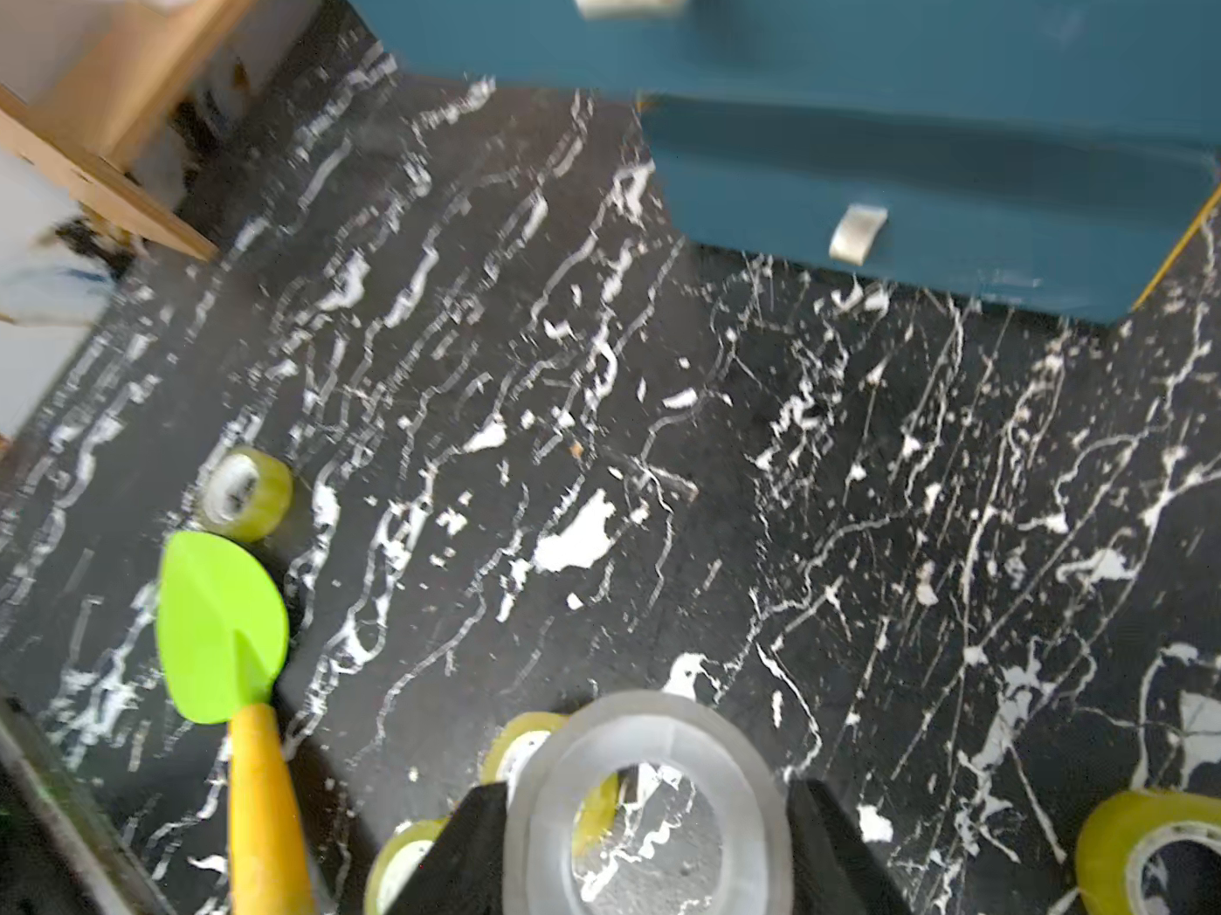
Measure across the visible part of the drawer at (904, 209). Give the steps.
Actual span ≈ 18.2 cm
Endpoints: (662, 185), (1186, 239)
Span in the image = √((1186 − 662)² + (239 − 185)²) = 527 px
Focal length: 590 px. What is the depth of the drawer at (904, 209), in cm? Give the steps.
Distance from the camera = focal length × actual span / span in the image = 590 × 18.2 / 527 = 20.4 cm
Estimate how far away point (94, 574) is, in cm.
35.2
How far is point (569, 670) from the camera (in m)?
0.239
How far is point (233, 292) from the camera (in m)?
0.406
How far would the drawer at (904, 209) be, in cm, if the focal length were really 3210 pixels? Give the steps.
Distance from the camera = focal length × actual span / span in the image = 3210 × 18.2 / 527 = 110.9 cm
